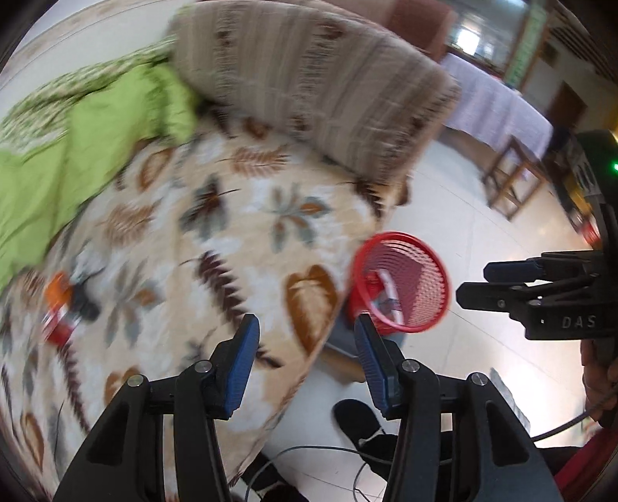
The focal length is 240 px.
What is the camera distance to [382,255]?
51.9 centimetres

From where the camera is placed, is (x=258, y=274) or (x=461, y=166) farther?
(x=461, y=166)

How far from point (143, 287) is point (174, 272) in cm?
6.9

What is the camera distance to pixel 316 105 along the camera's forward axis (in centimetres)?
46.7

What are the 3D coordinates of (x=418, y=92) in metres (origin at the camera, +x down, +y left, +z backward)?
(-0.298, -0.204, -0.344)

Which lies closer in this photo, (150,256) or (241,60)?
(150,256)

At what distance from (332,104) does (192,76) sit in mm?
446

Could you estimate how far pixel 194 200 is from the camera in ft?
1.526

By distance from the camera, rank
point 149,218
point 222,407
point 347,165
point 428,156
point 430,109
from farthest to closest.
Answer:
point 428,156 → point 347,165 → point 149,218 → point 430,109 → point 222,407

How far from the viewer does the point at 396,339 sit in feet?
1.758

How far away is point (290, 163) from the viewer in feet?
1.841

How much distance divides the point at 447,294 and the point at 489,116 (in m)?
1.698

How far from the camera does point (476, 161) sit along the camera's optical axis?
162.4 cm

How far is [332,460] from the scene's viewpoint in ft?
1.766

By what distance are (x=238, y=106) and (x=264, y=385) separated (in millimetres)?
702

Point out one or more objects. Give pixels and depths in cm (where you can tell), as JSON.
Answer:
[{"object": "leaf-print bedcover", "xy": [231, 240], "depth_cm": 42.6}, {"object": "wooden stool", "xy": [515, 185]}, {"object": "green blanket", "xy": [75, 154]}, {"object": "red mesh basket", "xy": [424, 289]}, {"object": "folded striped quilt", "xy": [309, 88], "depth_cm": 44.4}, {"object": "cloth-covered table", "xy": [500, 111]}]

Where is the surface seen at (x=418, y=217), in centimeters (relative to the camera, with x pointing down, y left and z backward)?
(-17.1, -54.8, -111.4)

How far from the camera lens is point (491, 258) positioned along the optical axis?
106.5cm
